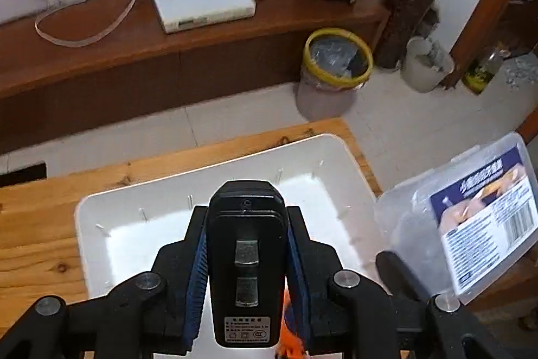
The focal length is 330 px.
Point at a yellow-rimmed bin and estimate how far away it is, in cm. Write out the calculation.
Position in the image: (333, 71)
Edge pixels: (301, 70), (366, 81)
Apparent size = √((366 - 301)² + (81 - 70)²) = 66 px
Physical size ≈ 23.4 cm
Distance from the camera = focal length × physical size / apparent size = 330 × 23.4 / 66 = 117.0 cm
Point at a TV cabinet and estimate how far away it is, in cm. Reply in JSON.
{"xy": [147, 61], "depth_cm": 103.6}
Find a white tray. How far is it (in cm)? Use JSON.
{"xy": [114, 213], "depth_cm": 34.9}
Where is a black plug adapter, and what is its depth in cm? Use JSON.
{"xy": [244, 267], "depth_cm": 10.1}
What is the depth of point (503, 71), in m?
1.743
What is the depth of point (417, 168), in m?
1.254
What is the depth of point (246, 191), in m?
0.111
